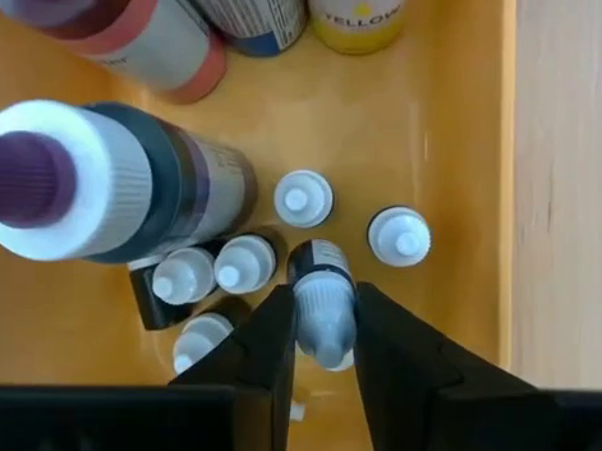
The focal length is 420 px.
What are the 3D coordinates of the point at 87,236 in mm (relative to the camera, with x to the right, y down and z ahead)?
(-39, 2, 74)

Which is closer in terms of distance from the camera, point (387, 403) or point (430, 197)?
point (387, 403)

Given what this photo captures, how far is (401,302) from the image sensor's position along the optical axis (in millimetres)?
167

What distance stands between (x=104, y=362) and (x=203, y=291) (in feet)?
0.204

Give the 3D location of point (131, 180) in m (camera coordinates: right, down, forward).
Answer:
(-0.033, -0.009, 0.078)

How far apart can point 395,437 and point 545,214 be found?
4.96 inches

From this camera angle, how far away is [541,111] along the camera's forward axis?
161 millimetres

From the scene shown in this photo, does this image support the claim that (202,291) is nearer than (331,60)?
Yes

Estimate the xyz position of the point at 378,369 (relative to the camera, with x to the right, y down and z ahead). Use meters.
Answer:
(0.015, 0.027, 0.078)

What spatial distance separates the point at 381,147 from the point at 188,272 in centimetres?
8.9

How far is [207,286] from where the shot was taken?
5.36 inches

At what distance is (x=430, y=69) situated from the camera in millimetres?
161

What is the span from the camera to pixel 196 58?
0.142 m

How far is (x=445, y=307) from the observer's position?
15.9cm

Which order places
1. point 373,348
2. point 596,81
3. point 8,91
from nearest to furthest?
point 373,348 → point 8,91 → point 596,81

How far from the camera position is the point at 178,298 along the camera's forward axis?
132 mm

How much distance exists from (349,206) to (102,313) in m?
0.108

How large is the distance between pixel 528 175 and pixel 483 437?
0.469 ft

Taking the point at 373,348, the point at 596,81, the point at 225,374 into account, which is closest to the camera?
the point at 225,374

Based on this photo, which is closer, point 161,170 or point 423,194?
point 161,170

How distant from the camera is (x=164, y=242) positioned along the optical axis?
9.8 cm

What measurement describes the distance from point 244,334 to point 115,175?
3.8cm

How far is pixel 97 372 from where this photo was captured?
15.7 centimetres
